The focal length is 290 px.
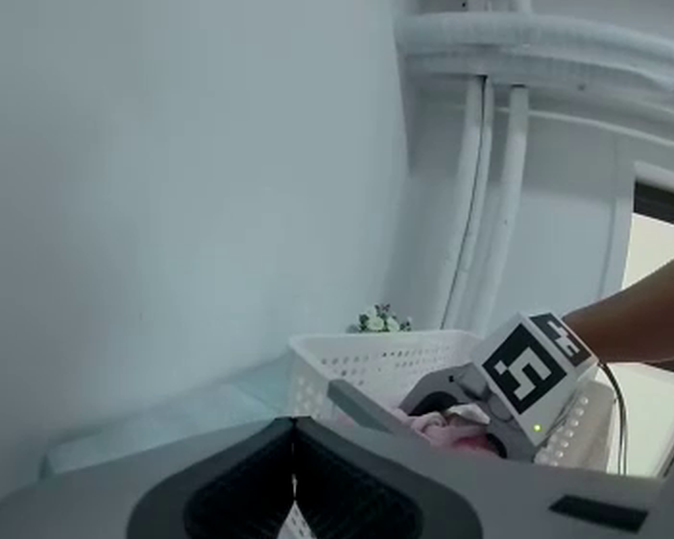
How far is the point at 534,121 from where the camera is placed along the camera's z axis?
1.347 meters

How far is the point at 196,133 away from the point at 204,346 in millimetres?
397

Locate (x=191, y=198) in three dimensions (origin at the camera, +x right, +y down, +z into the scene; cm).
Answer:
(-23.9, -12.1, 43.6)

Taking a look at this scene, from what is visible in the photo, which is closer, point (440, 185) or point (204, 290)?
point (204, 290)

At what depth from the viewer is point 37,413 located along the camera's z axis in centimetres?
24.4

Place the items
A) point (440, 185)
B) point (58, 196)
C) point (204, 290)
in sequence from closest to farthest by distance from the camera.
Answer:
point (58, 196), point (204, 290), point (440, 185)

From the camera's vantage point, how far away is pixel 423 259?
160.6 centimetres

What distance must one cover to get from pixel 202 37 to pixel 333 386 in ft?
1.786

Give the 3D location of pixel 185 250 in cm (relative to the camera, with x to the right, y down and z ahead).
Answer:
(-25.4, -3.4, 44.5)

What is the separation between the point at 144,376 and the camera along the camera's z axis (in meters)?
0.407

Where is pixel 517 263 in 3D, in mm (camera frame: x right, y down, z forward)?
(946, -33, 1432)

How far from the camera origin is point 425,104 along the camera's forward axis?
5.003 feet

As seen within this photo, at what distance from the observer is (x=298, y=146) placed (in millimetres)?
668

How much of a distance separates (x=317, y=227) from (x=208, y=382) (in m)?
0.507

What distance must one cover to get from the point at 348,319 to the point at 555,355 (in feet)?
3.397

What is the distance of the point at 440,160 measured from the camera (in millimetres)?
1531

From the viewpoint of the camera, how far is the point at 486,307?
1294 mm

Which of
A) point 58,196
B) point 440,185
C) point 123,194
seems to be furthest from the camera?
point 440,185

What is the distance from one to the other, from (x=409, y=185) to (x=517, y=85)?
29.22 inches

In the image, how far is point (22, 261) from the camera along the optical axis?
22.2 centimetres

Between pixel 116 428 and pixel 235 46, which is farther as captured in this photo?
pixel 235 46

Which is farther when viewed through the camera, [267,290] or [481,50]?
[481,50]

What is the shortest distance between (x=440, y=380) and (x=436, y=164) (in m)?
1.488
